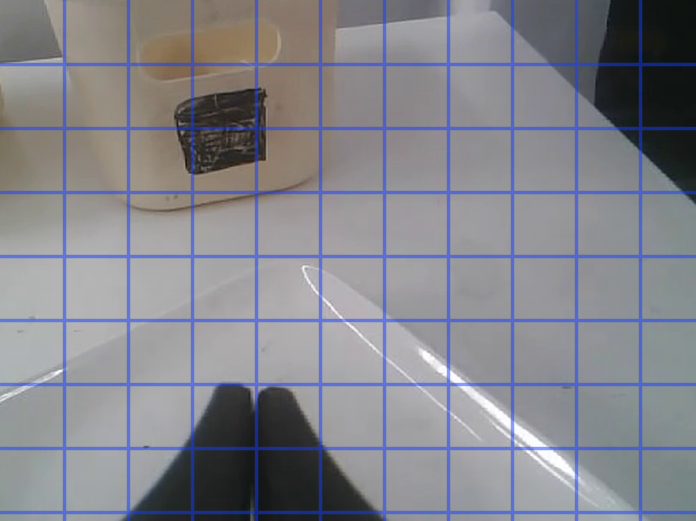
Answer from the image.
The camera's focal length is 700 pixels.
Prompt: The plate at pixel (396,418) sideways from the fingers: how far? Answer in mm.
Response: 68 millimetres right

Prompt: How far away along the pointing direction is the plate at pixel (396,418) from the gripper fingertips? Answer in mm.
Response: 169 millimetres

